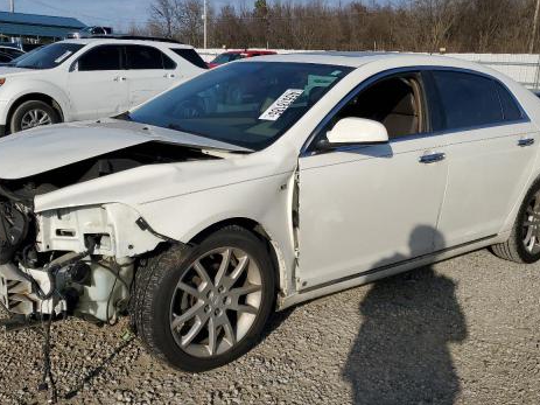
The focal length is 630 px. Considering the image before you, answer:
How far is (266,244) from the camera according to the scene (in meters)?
3.51

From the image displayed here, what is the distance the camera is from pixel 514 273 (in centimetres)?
523

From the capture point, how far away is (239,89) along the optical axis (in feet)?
14.3

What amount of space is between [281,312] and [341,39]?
5208 cm

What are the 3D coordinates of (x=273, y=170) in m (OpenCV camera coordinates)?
(0.02, -0.17, 3.44)

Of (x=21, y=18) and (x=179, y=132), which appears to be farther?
(x=21, y=18)

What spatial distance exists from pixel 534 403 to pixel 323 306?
1.49 m

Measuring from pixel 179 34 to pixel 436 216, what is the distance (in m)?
61.8

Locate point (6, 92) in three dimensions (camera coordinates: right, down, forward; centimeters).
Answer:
(-410, -170, 972)

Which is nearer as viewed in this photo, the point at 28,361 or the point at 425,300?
the point at 28,361

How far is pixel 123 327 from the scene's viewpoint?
388 centimetres

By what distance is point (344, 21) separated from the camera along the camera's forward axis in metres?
55.1

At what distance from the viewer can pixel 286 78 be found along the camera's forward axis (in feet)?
13.8

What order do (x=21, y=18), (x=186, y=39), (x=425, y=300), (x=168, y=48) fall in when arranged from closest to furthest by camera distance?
(x=425, y=300), (x=168, y=48), (x=21, y=18), (x=186, y=39)

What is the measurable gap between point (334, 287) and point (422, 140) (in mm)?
1149

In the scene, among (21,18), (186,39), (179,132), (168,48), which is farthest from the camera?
(186,39)

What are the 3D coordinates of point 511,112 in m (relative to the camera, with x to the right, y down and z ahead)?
(1.86, -0.69, 4.96)

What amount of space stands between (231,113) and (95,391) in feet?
6.30

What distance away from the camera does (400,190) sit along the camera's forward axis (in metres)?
4.02

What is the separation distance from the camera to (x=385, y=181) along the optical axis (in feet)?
12.9

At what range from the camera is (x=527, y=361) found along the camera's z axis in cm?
379

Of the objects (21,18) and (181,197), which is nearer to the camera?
(181,197)

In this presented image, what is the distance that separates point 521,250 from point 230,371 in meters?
2.97
